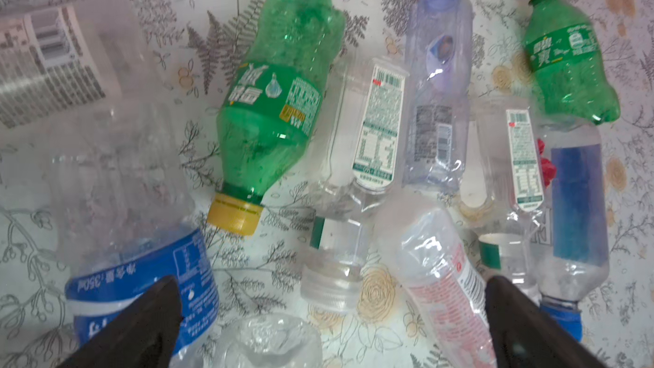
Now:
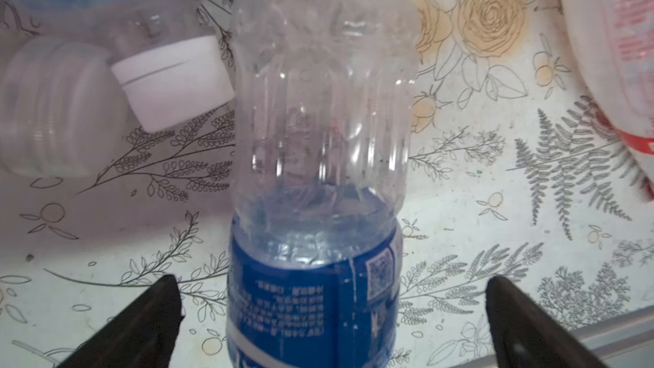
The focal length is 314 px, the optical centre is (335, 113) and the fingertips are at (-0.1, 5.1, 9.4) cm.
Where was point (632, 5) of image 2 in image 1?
[438, 315]
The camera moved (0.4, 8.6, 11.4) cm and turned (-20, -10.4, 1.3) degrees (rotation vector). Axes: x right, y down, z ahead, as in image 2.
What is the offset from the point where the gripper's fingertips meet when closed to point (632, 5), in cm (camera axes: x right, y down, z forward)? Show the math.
Same point in image 1: (438, 315)
Lens distortion: small, but non-square pixels can throw off triangulation
Estimated depth ≈ 11.6 cm
Right of the camera ≈ 11.0 cm
Down from the camera ≈ -3.8 cm
Offset = (right, down, depth) - fingertips = (11.0, -3.8, 11.6) - (-0.1, 5.1, 9.4) = (11.1, -8.9, 2.2) cm
Between the fingers? no
